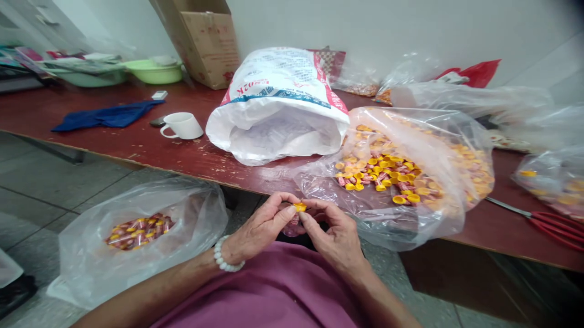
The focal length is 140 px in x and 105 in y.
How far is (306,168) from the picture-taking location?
1.468 feet

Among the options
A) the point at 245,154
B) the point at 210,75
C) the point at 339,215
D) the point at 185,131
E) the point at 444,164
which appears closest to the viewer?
the point at 339,215

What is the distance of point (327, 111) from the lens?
16.72 inches

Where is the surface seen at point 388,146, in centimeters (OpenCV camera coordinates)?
(30.8, -7.0, 42.7)

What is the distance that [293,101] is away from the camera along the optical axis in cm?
38.8

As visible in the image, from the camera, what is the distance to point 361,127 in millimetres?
510

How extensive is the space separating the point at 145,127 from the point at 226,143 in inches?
16.51

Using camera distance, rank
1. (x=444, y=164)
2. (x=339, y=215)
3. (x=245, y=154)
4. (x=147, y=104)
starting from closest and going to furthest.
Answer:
1. (x=339, y=215)
2. (x=444, y=164)
3. (x=245, y=154)
4. (x=147, y=104)

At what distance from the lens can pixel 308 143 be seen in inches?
20.38

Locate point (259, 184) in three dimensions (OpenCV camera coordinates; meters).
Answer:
(-0.072, 0.075, 0.400)

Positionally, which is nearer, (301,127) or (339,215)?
(339,215)

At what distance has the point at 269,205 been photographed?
0.692 feet

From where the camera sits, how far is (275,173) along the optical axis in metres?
0.43

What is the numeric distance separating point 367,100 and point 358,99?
74 millimetres

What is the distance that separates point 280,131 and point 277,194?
0.43 metres

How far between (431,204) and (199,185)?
700 mm

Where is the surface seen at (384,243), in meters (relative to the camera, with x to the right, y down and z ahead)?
(0.209, 0.223, 0.302)

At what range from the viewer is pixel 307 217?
21.7cm

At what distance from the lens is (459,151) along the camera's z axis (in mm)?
473

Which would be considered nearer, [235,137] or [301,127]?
[235,137]

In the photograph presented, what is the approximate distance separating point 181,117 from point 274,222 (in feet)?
1.79

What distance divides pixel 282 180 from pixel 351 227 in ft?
0.79

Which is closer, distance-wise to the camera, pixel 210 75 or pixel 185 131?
pixel 185 131
